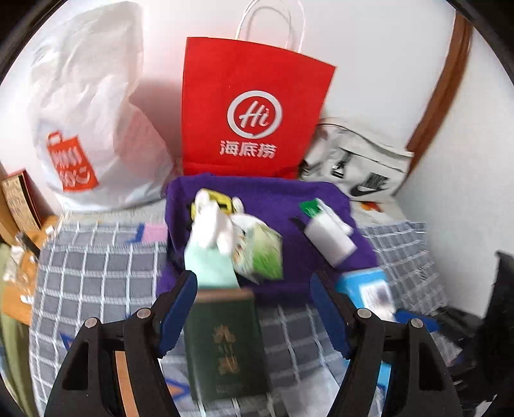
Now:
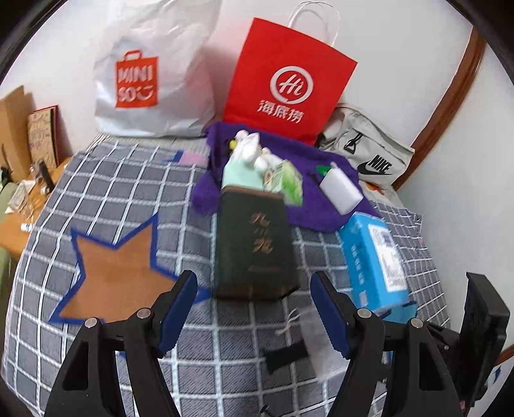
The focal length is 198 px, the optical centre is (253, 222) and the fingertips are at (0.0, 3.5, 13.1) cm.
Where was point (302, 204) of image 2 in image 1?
[282, 276]
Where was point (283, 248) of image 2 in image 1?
[252, 359]
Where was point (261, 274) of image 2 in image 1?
[230, 392]
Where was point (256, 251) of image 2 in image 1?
[222, 371]
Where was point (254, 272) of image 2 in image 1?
[222, 392]
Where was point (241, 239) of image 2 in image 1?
[206, 360]
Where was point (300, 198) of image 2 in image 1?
[280, 269]
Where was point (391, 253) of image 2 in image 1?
[388, 311]
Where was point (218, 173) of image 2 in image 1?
[180, 257]
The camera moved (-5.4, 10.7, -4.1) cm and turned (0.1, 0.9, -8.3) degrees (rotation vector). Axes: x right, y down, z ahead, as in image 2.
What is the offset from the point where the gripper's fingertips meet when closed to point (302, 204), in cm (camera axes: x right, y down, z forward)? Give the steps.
Same point in image 1: (282, 276)
Lens distortion: small
Without the rotation = (282, 276) rotated by (-0.1, -0.9, 8.3) degrees = (271, 280)
Shift in y = 280 − 204 = 76 px
Pixels from centre = 280 − 222 = 58 px
Depth = (focal length × move down − pixels from centre × move ahead) ÷ shift = (198 × 10.7 − 58 × (-4.1)) ÷ 76 = (2118.6 − (-237.8)) ÷ 76 = 2356.4 ÷ 76 = 31.0 cm
Right of the camera ≈ 7.8 cm
Down from the camera ≈ -3.0 cm
Offset = (right, down, depth) − fingertips = (7.8, -3.0, 31.0) − (0.0, 3.5, 13.1) = (7.8, -6.5, 17.9) cm
If I closed now, would that point be between the fingertips? no
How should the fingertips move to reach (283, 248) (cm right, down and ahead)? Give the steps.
Same point in image 1: (252, 359)
Lens distortion: too large to triangulate
Estimated depth ≈ 19.8 cm
Right of the camera = (x − centre x) × depth ÷ focal length = (283 − 253) × 19.8 ÷ 198 = 3.0 cm
Down from the camera = (y − centre y) × depth ÷ focal length = (248 − 222) × 19.8 ÷ 198 = 2.6 cm
Offset = (right, down, depth) − fingertips = (3.0, 2.6, 19.8) − (0.0, 3.5, 13.1) = (3.0, -0.9, 6.7) cm
If I closed now, would that point be between the fingertips? no
